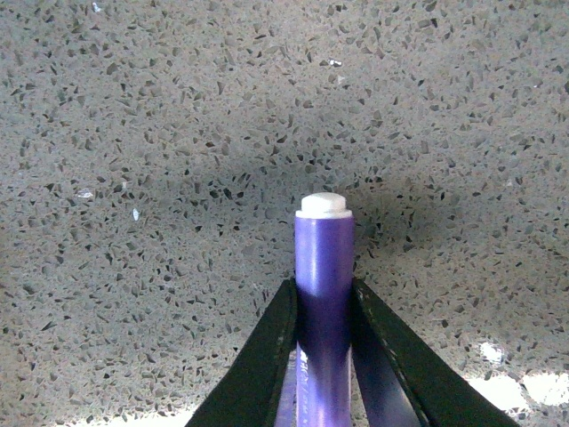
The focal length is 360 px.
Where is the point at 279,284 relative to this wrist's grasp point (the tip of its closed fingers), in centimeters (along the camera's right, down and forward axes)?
(-1.0, -0.2, 0.4)

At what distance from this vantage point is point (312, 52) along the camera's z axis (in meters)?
0.10

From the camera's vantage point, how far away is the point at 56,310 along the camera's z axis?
0.357 feet

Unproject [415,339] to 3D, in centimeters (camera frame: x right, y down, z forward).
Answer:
(2.7, 2.5, 7.3)

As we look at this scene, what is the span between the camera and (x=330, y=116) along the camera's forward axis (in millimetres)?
101

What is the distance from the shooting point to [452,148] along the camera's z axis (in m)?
0.10

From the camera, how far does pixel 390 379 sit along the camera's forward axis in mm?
71

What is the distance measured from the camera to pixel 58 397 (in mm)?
111

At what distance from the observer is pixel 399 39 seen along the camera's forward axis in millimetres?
98

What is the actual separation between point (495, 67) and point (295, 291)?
0.08 m

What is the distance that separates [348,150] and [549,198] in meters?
0.06

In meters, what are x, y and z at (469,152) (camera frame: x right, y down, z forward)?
(0.053, -0.019, 0.101)

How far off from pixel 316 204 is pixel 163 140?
0.05 metres

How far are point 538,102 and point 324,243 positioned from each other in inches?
2.89

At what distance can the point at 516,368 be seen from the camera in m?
0.11

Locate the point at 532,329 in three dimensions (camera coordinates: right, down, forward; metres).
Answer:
(0.075, 0.034, 0.106)

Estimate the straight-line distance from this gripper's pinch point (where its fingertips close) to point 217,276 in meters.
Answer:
0.03

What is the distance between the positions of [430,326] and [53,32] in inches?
5.52

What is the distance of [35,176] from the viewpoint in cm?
10.5

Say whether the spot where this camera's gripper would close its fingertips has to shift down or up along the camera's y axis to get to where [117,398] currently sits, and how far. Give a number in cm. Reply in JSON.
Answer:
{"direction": "down", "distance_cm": 3.5}

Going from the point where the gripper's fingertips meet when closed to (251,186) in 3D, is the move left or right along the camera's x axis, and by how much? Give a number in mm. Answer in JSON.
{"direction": "left", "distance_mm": 19}

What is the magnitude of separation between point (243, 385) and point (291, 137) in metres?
0.07
